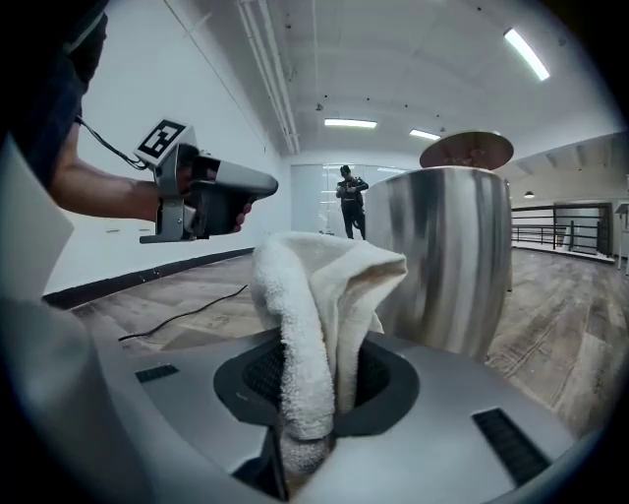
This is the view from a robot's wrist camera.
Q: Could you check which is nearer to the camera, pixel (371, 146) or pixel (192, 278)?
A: pixel (192, 278)
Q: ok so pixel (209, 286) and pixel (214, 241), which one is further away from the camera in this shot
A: pixel (214, 241)
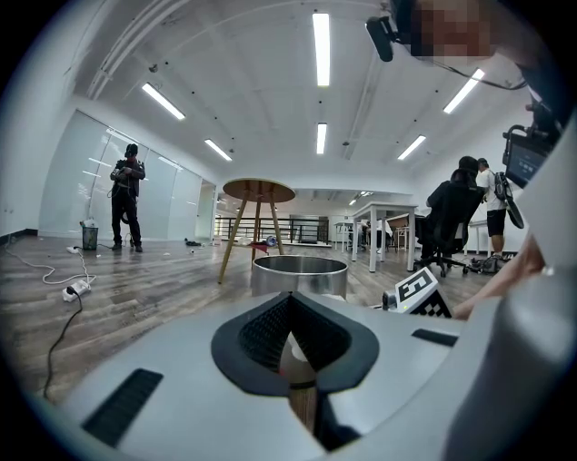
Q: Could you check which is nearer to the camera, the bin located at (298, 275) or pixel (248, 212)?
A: the bin located at (298, 275)
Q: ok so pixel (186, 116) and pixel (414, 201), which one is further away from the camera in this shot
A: pixel (414, 201)
